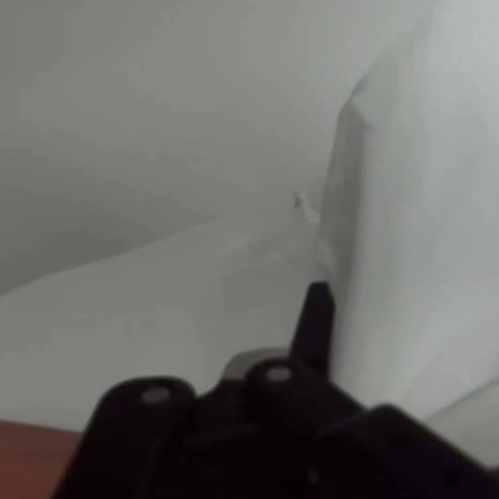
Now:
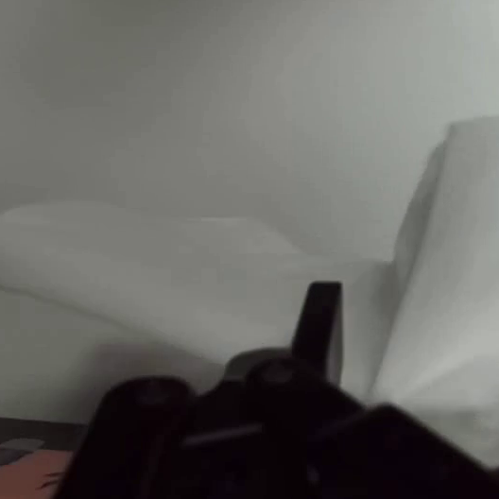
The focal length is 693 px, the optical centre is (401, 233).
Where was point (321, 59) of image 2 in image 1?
out of view
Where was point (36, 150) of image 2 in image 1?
out of view
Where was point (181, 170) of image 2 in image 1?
[139, 42]
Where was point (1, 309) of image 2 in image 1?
out of view
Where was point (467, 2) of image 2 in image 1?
out of view
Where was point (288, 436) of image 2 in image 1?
on the gripper
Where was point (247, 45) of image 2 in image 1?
out of view
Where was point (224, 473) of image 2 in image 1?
on the gripper
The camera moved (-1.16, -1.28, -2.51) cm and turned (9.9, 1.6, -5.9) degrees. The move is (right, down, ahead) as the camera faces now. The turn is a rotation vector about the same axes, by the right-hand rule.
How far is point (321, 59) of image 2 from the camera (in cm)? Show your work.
Same point in image 1: out of view, so can't triangulate
Estimated depth ≈ 34.9 cm
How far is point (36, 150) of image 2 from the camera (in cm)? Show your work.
Same point in image 1: out of view, so can't triangulate
Estimated depth ≈ 37.6 cm
